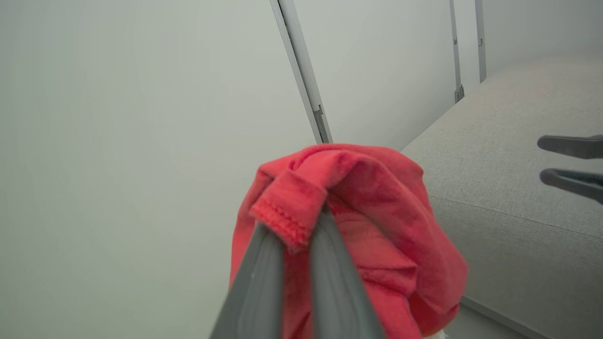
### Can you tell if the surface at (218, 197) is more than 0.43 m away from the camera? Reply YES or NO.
YES

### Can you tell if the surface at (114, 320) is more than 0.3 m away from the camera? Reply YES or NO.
YES

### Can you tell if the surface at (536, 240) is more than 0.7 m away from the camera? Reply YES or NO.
NO

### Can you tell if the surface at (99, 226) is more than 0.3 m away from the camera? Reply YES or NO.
YES

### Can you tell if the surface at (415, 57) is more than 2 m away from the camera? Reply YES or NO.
NO

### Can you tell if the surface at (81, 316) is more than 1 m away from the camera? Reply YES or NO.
NO

